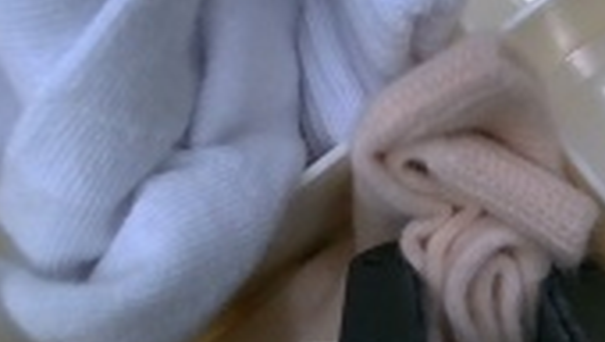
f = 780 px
Prompt: need distance the bunched white sock seen at (158, 55) to point (197, 251)
Answer in millimeters.
Response: 20mm

Prompt: What distance separates the folded pink sock seen at (478, 251) from the camera?
A) 74mm
B) 39mm
Response: A

Prompt: Can you tell how far the bunched white sock seen at (158, 55) is from the camera?
A) 80mm
B) 43mm
Response: A

Prompt: Measure how far the folded pink sock seen at (478, 251) and point (258, 211) are from each other.
A) 50mm
B) 13mm
C) 98mm
D) 25mm
Response: D

Prompt: Point (532, 308) — depth?
A) 17mm
B) 156mm
C) 75mm
D) 36mm
Response: C

Prompt: Please determine how far apart point (147, 261) and point (69, 12) are.
A) 25mm
B) 14mm
C) 45mm
Response: A

Prompt: Tell me the distance from the viewpoint to point (165, 268).
A) 82mm
B) 178mm
C) 386mm
Response: A

